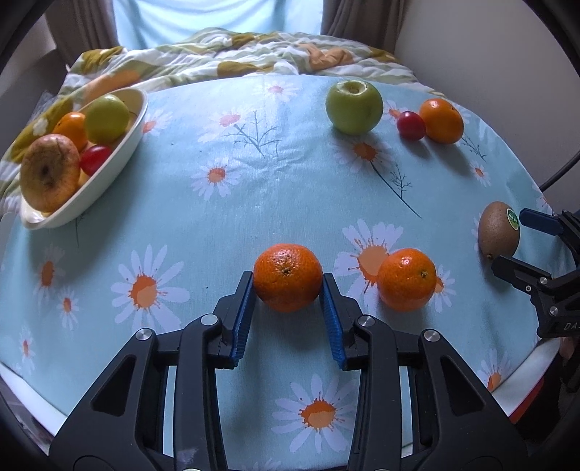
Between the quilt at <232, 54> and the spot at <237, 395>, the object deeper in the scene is the quilt at <232, 54>.
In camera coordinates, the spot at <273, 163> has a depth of 17.2 cm.
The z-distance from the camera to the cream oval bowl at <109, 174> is 13.4 cm.
